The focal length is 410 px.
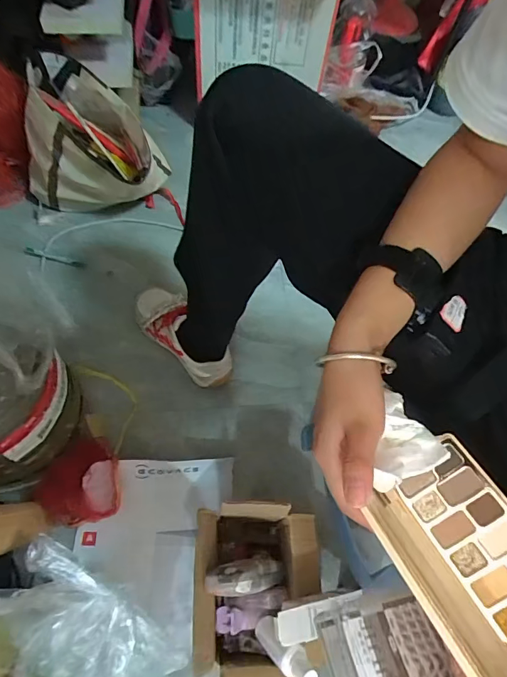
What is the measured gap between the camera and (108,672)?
0.419m

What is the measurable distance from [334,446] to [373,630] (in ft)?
0.363

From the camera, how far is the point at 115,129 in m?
0.892

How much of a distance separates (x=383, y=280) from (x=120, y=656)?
45.3 centimetres

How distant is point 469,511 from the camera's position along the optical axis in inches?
11.05

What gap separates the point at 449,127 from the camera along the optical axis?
126.5 centimetres

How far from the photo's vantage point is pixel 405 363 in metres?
0.393

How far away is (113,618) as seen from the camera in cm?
43.7

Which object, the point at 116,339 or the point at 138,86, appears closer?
the point at 116,339

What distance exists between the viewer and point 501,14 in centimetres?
23.6

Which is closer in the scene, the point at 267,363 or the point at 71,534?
the point at 71,534

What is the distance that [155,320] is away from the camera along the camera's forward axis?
757 millimetres

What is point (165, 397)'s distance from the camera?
768 mm

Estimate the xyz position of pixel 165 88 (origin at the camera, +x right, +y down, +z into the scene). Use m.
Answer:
(-0.229, -0.651, 1.081)

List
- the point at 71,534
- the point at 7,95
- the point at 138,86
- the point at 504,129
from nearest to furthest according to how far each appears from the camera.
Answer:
the point at 504,129
the point at 71,534
the point at 7,95
the point at 138,86

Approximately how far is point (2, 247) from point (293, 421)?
0.686m

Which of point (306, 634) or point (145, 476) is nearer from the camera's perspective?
point (306, 634)

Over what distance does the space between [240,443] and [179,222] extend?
525 millimetres

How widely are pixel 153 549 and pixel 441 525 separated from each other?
0.515 metres

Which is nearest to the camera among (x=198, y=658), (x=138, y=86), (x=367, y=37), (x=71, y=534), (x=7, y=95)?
(x=198, y=658)

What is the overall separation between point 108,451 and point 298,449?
0.332 metres

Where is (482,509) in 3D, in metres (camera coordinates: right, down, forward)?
(0.154, 0.114, 0.278)

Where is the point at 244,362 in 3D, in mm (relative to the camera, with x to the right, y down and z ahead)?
(-18, 47, 823)
